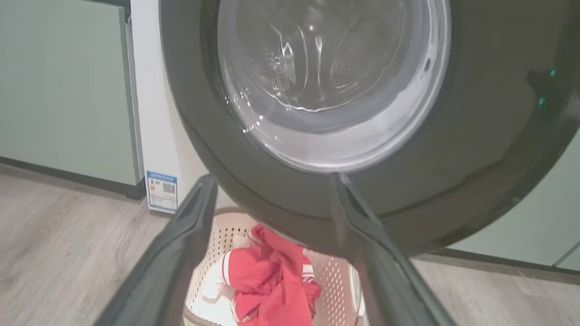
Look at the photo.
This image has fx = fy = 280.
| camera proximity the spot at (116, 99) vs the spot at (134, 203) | The spot at (116, 99) |
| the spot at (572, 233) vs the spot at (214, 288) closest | The spot at (214, 288) |
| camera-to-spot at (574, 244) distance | 27 in |
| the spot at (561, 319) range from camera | 28 in |
